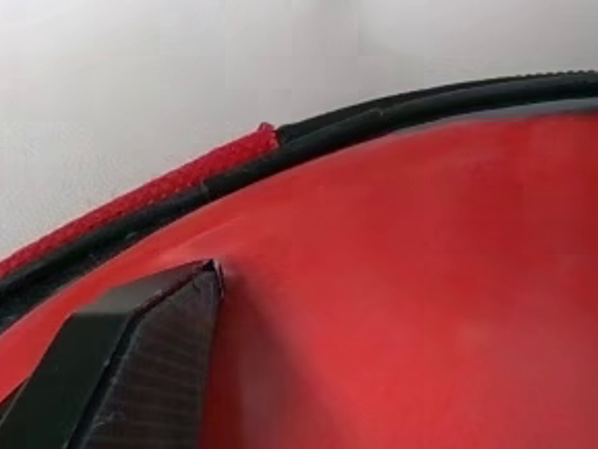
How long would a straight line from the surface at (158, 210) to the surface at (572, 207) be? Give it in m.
approx. 0.057 metres

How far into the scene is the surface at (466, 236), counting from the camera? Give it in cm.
approx. 10.8 centimetres

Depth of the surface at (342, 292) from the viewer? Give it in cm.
approx. 10.6 centimetres

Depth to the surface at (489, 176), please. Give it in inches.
approx. 4.4 inches

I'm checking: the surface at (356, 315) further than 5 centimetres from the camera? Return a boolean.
true

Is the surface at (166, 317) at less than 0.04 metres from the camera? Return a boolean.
false

